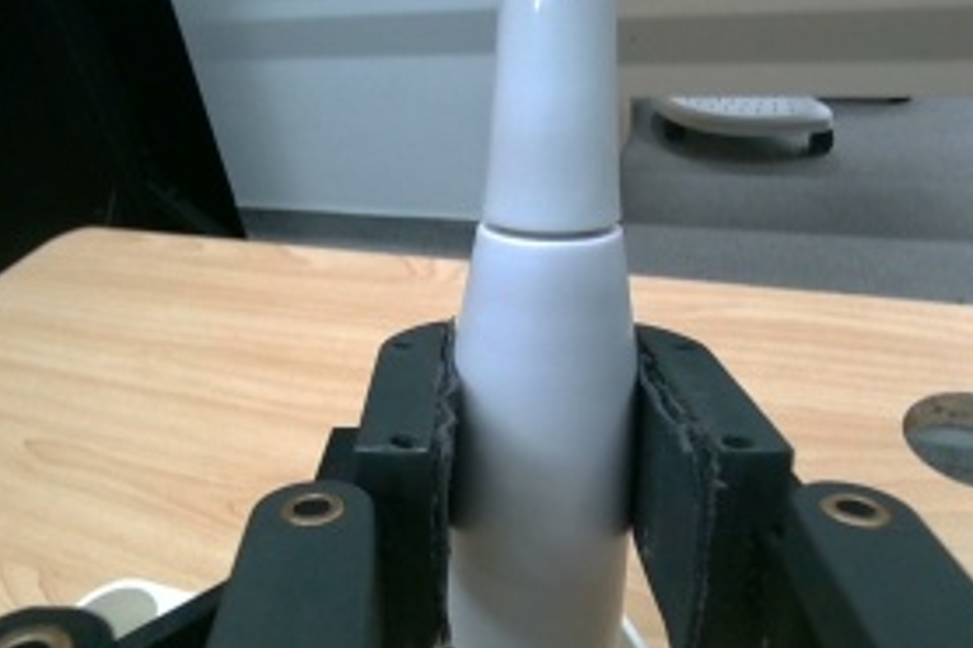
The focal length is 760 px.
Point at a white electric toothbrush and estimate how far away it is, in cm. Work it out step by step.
Position in the image: (547, 355)
Opposite edges: (456, 337), (631, 342)
Span in pixels = √((631 − 456)² + (342 − 337)²) = 175 px
Real span ≈ 2.1 cm
Depth = focal length × real span ÷ span in pixels = 760 × 2.1 ÷ 175 = 9.1 cm
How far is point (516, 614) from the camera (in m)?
0.095
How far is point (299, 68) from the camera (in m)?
1.494
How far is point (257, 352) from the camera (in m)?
0.382
